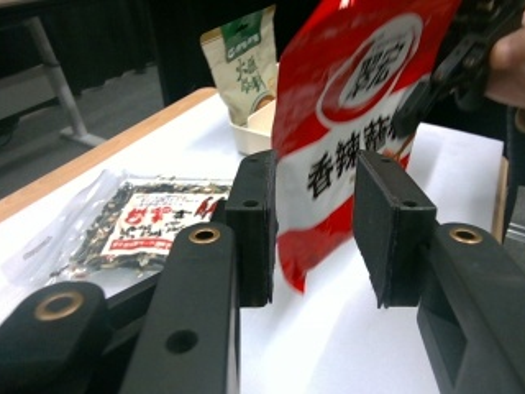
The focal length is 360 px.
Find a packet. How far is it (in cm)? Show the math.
Position in the image: (238, 46)
Opposite edges: (235, 20), (266, 102)
Apparent span = √((266 - 235)² + (102 - 20)²) = 88 px
Real span ≈ 11.8 cm
Distance from the camera = focal length × real span / apparent span = 360 × 11.8 / 88 = 48.3 cm
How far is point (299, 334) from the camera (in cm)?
30.3
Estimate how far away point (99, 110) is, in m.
2.092
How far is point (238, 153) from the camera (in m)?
0.525
